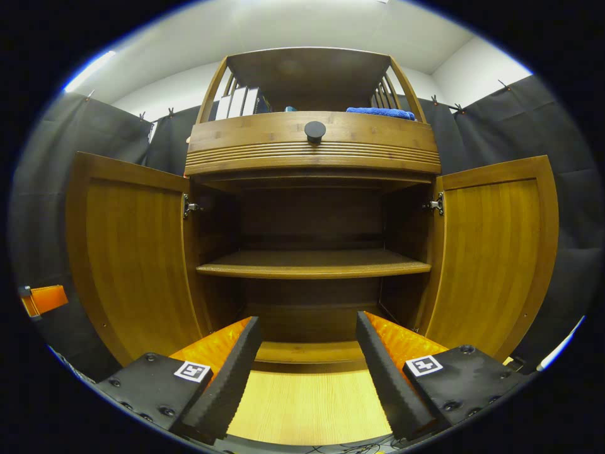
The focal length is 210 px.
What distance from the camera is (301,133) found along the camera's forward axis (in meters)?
0.389

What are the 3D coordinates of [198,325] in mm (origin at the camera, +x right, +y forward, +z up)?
(-273, 419, -292)

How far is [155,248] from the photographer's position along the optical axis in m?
0.317

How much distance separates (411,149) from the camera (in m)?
0.379

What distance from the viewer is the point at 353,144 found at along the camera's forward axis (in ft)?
1.263

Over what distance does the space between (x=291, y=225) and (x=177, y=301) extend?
0.568 meters

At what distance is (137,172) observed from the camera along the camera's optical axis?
0.255m

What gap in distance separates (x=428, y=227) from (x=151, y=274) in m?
0.642

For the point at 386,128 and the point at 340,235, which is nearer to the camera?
the point at 386,128

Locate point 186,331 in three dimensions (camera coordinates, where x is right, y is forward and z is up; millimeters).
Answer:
(-284, 367, -285)

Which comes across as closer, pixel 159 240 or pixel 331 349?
pixel 159 240

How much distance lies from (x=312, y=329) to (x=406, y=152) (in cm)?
69.4

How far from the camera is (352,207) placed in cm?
82.3

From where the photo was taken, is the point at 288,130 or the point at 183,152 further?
the point at 183,152

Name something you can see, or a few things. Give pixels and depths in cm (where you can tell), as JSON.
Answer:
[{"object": "shoe cabinet", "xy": [311, 208], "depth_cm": 83.4}, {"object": "blue cloth", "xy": [380, 111], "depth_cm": 42.1}, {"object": "bench", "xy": [307, 403]}, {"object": "round knob", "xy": [314, 131], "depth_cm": 34.6}, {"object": "single shelf", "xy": [314, 261], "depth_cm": 53.5}]

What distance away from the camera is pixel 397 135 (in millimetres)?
382

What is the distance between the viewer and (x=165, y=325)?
0.305 m

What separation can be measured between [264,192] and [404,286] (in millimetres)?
682
